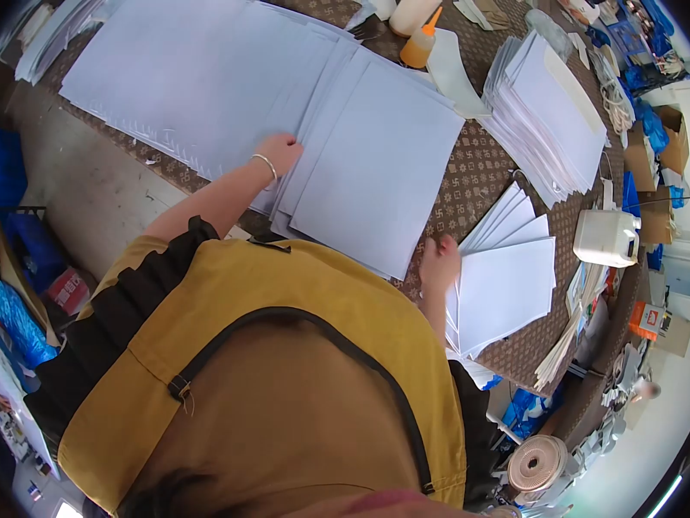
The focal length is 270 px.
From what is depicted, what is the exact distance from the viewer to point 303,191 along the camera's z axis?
0.459 metres

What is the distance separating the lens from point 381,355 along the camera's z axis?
0.216 meters

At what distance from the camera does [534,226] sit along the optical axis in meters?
0.631

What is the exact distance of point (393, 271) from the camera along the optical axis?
54.0cm

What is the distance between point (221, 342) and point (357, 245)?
0.384m

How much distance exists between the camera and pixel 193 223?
212 millimetres

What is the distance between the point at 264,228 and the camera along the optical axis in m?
0.500

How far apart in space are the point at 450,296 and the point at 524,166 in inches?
17.93

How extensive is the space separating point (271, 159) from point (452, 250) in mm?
388

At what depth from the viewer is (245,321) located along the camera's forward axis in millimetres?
169

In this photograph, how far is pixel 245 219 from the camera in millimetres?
498

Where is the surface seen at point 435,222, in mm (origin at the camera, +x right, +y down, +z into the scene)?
(208, -84, 580)

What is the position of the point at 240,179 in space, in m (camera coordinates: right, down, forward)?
(-0.134, -0.102, 0.313)

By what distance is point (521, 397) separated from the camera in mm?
1628

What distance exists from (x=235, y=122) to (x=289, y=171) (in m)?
0.157

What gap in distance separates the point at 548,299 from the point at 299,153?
86.2 cm

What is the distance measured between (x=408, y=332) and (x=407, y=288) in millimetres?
350

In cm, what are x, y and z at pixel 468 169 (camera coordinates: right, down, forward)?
(31.2, -22.3, 58.8)
